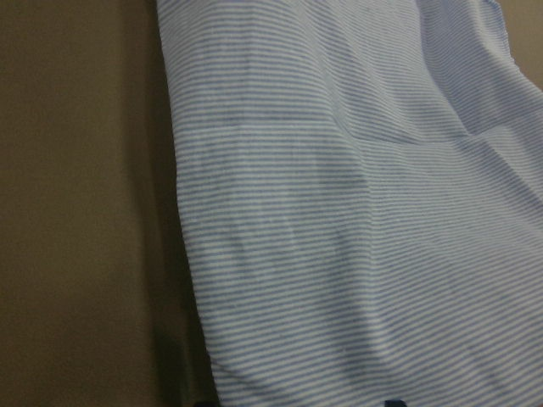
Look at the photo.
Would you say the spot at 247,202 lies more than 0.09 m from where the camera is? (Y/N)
Y
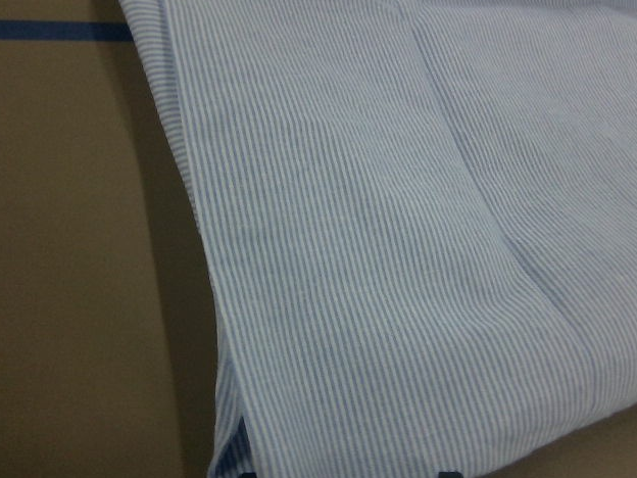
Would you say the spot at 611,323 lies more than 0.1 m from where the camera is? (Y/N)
Y
